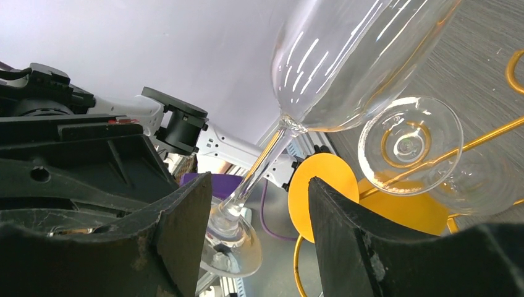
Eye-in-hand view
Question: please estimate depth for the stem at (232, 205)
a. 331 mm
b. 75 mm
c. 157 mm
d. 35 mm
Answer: c.

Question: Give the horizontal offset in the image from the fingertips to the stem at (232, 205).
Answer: left 15 mm

